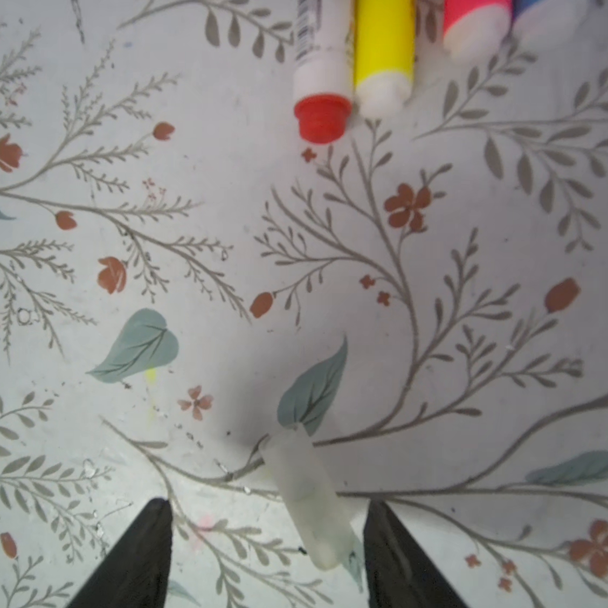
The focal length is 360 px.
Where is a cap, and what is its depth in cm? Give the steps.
Location: (323, 111)
Edges: (297, 119), (347, 119)
Apparent size = 347 - 297 = 50 px
Physical size ≈ 1.3 cm
Distance = focal length * physical size / apparent size = 360 * 1.3 / 50 = 9.4 cm
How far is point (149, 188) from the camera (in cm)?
11.9
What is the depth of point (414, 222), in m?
0.11
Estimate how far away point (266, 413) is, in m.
0.12
